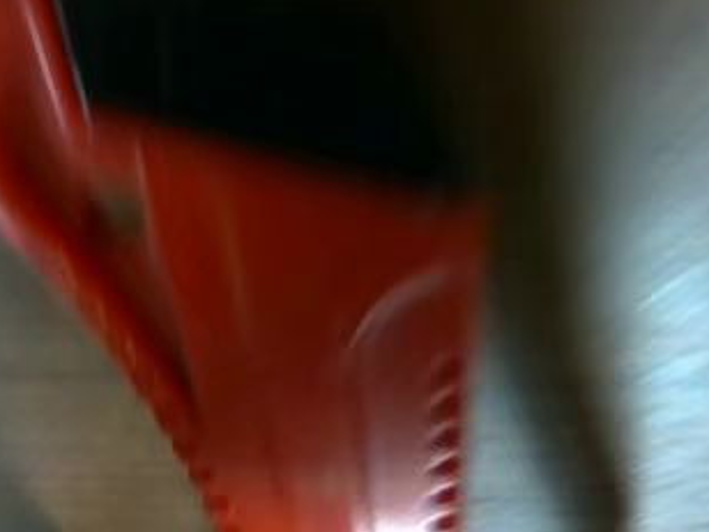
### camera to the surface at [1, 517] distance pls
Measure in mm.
91 mm.

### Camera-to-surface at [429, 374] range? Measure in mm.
66 mm.

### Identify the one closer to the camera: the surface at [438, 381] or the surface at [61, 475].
The surface at [438, 381].

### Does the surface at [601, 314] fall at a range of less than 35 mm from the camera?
No.

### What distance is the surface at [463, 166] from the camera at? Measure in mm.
70 mm.

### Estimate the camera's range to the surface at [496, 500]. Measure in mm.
91 mm.

